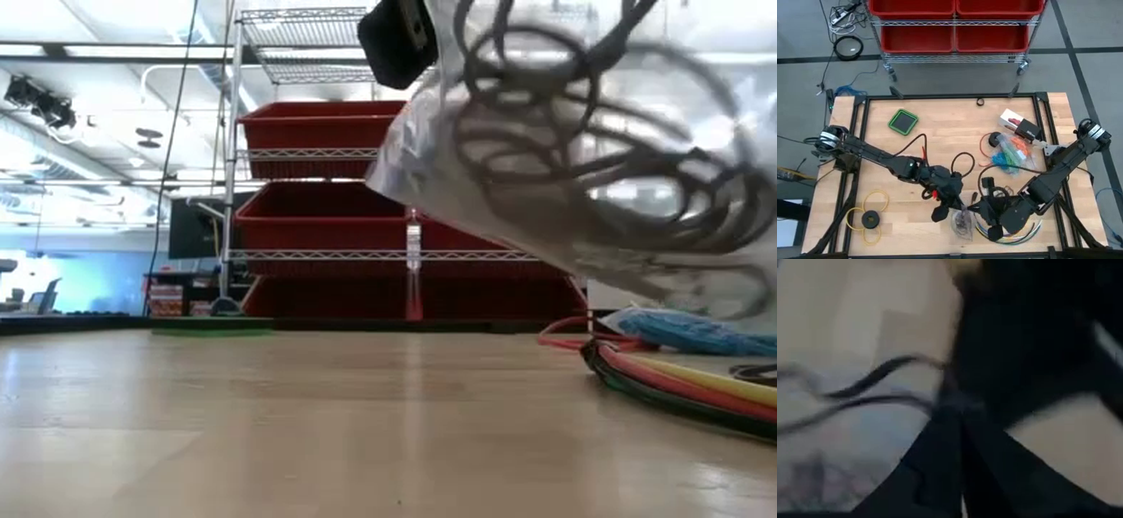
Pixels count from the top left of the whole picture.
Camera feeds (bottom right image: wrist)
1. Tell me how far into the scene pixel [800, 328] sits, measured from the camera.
15.1 inches, roughly.
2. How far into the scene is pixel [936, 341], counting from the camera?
Pixel [936, 341] sits about 16.5 inches away.
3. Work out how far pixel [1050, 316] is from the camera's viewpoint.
Roughly 5.4 inches.
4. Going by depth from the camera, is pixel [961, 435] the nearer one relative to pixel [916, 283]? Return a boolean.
true
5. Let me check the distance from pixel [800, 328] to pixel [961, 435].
My estimate is 13.3 inches.
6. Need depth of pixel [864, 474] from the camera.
Approximately 13.2 inches.
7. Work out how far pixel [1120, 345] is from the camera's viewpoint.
Its depth is about 5.7 inches.
